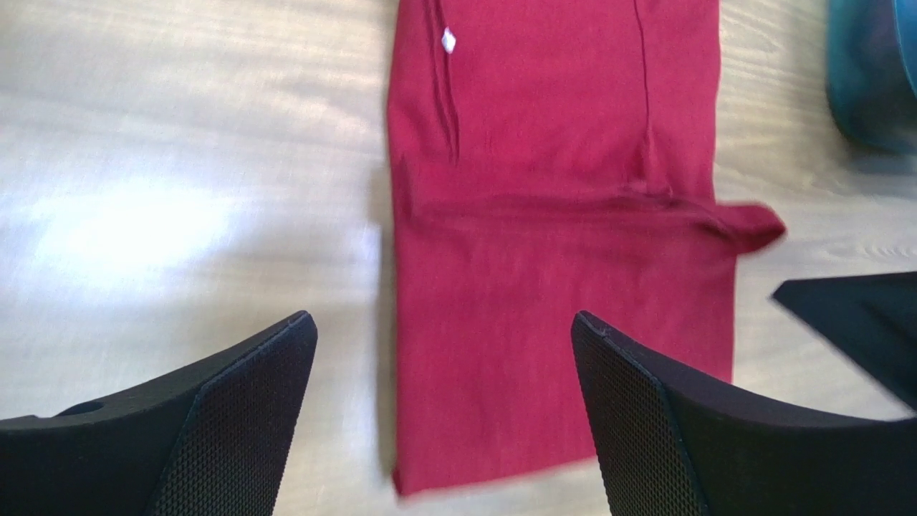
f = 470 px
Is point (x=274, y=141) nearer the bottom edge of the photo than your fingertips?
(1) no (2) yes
(1)
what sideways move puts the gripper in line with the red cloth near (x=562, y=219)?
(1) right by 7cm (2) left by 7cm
(1)
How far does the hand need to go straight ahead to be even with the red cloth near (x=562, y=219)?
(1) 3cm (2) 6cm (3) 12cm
(3)
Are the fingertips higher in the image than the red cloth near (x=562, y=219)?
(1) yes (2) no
(2)
